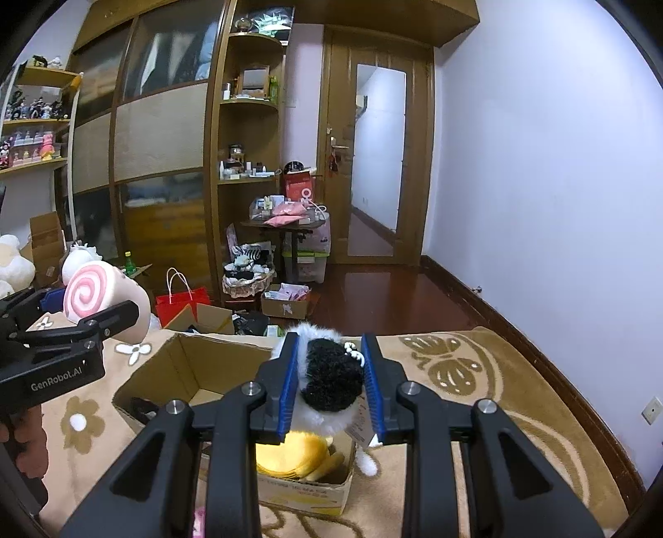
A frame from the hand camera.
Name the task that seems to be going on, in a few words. Moving soft toys into or out of a box
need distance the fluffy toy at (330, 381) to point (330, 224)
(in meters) Approximately 1.88 meters.
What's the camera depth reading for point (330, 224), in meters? Approximately 1.93 meters.
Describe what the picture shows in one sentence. A black gripper with blue-edged fingertips holds a fluffy black and white item above a cardboard box in a room with a wardrobe, shelves and a wooden door.
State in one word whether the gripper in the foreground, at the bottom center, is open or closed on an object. Closed
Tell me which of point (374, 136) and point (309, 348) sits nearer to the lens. Point (309, 348).
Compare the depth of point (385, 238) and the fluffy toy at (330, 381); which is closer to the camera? The fluffy toy at (330, 381).
